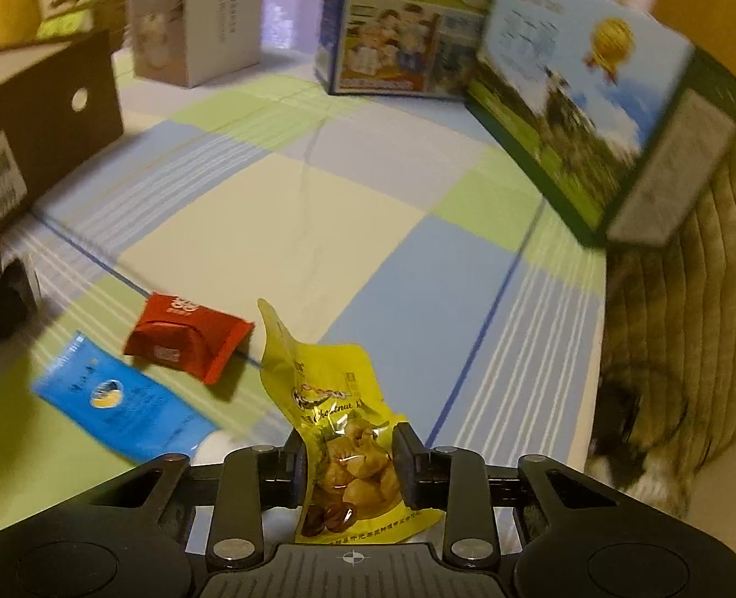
From the camera, how far is the point at column 73, row 219? Roughly is fine. Don't use digits.
Twenty-four centimetres

Depth of the point at column 407, row 277 minus depth of the blue tube at column 119, row 403? Roughly is fine. Don't use digits.
Nine centimetres

Can you see whether the point at column 382, row 218 or the yellow chestnut snack packet at column 331, row 409 is farther from the camera?
The point at column 382, row 218

Which is nearer to us in this shot, the red candy packet at column 185, row 332 or the point at column 346, row 180?
The red candy packet at column 185, row 332

